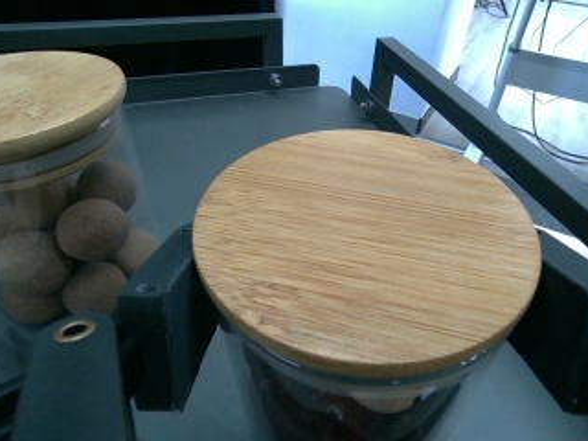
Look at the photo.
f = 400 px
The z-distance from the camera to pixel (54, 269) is 4.7 inches.
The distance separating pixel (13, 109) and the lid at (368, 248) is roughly 3.5 inches.
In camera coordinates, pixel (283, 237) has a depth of 2.6 inches.
